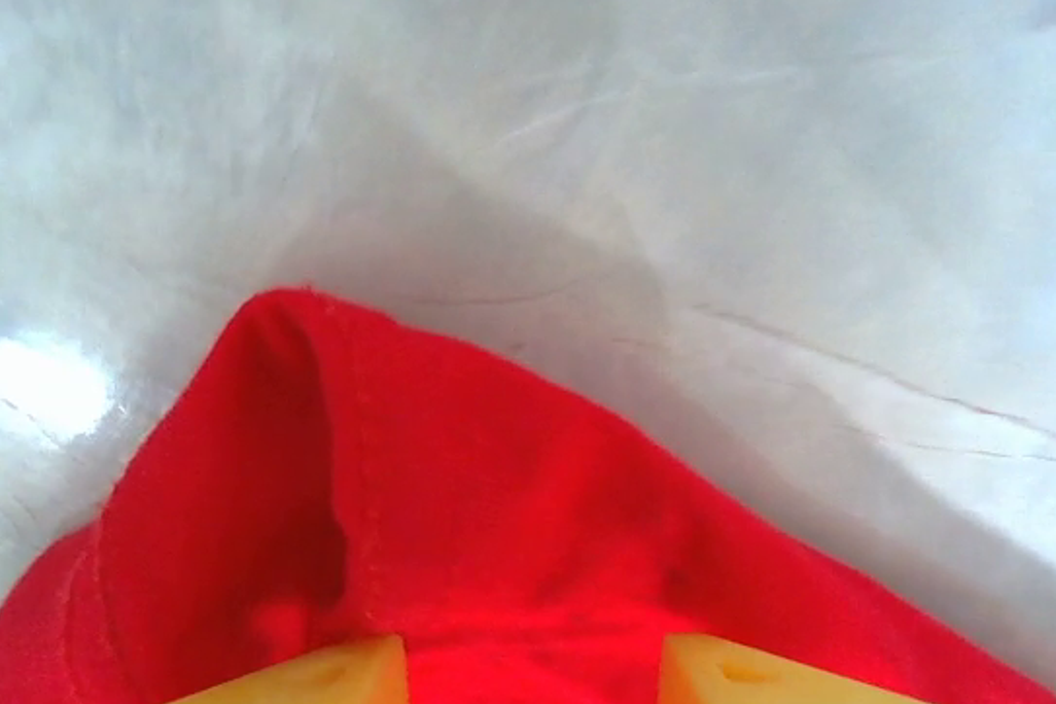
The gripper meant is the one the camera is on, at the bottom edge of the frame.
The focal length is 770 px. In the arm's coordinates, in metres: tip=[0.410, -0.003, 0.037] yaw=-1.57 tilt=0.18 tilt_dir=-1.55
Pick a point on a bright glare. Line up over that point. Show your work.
Bright glare: pixel (51, 384)
Where the gripper would land: (524, 642)
Offset right in the image ~ -0.052 m
Offset up in the image ~ 0.035 m
Image right, in the arm's axes = (cos(yaw), sin(yaw)) = (cos(-1.57), sin(-1.57)) = (0.001, -1.000)
Image up, in the arm's axes = (-sin(yaw), cos(yaw)) = (1.000, 0.001)
Move = offset right * image right + offset up * image up = -0.052 * (0.001, -1.000) + 0.035 * (1.000, 0.001) = (0.035, 0.052) m
New position = tip + move = (0.410, -0.003) + (0.035, 0.052) = (0.445, 0.049) m
Length of the move = sqrt(0.035**2 + 0.052**2) = 0.063 m
Lined up to begin with (within 0.02 m)? 0.063 >= 0.02, so no
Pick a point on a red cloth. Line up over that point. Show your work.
Red cloth: pixel (356, 475)
Where the gripper would land: (524, 642)
Offset right in the image ~ -0.018 m
Offset up in the image ~ 0.030 m
Image right, in the arm's axes = (cos(yaw), sin(yaw)) = (cos(-1.57), sin(-1.57)) = (0.001, -1.000)
Image up, in the arm's axes = (-sin(yaw), cos(yaw)) = (1.000, 0.001)
Move = offset right * image right + offset up * image up = -0.018 * (0.001, -1.000) + 0.030 * (1.000, 0.001) = (0.030, 0.018) m
New position = tip + move = (0.410, -0.003) + (0.030, 0.018) = (0.440, 0.015) m
Length of the move = sqrt(0.030**2 + 0.018**2) = 0.035 m
Lined up to begin with (within 0.02 m)? 0.035 >= 0.02, so no
